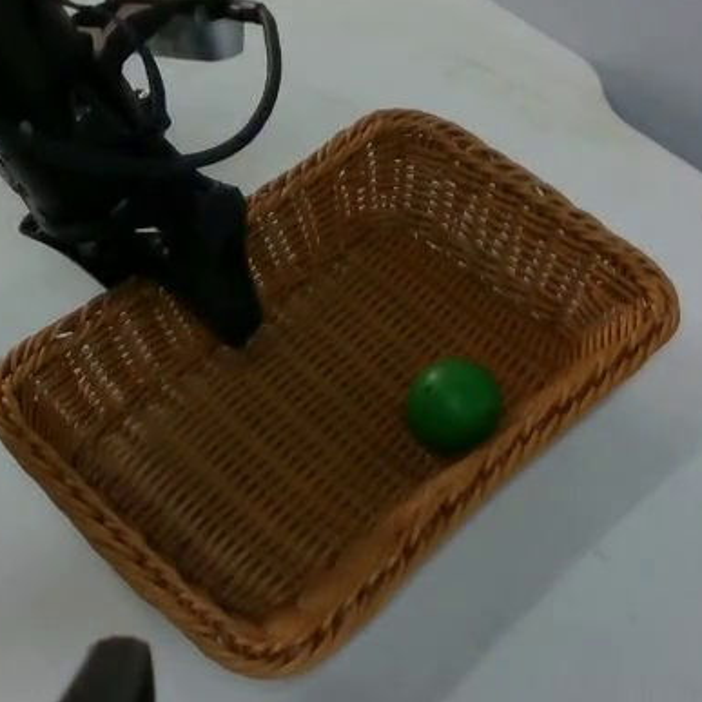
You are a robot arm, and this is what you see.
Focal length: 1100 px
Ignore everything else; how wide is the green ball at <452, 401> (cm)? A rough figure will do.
4

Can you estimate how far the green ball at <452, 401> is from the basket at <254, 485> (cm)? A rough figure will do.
10

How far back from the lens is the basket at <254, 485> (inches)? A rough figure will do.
21

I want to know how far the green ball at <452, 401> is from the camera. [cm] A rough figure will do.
50

